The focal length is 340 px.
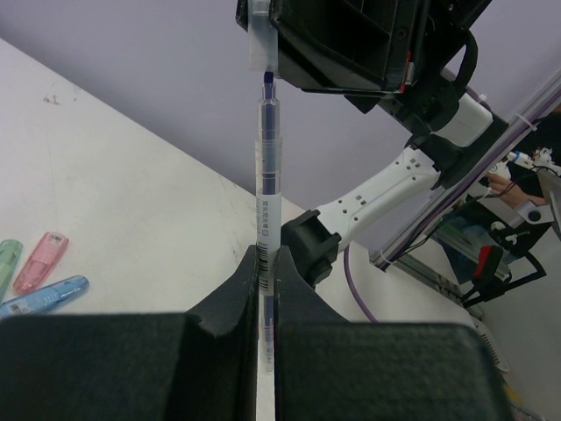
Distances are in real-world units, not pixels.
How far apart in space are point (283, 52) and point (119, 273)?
386mm

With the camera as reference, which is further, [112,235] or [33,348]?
[112,235]

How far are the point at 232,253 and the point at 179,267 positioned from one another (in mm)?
109

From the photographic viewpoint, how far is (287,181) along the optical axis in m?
0.77

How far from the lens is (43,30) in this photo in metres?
0.68

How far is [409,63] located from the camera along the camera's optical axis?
16.8 cm

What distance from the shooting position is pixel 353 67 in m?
0.14

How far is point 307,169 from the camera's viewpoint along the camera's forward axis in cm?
75.4

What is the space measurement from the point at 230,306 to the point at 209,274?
444 mm

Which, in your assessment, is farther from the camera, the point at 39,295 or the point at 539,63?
the point at 539,63

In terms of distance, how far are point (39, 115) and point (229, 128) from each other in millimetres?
334

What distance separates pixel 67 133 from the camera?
0.56 meters

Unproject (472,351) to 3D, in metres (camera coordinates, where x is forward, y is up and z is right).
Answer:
(0.033, -0.014, 0.018)

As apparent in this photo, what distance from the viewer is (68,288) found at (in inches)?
14.42

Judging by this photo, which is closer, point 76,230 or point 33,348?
point 33,348

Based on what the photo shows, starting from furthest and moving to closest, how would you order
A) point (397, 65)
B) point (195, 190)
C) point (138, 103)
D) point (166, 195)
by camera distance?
1. point (138, 103)
2. point (195, 190)
3. point (166, 195)
4. point (397, 65)

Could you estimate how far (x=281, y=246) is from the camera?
13.9cm

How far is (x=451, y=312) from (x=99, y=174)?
2.749 ft

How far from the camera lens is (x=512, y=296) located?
223.4 cm

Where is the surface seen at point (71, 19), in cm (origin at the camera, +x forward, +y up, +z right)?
(66.0, 37.7, -41.9)

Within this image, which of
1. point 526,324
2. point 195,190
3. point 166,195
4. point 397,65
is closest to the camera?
point 397,65

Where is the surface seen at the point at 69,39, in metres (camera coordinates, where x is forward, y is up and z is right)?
(0.678, 0.347, -0.434)

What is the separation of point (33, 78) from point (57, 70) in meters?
0.10
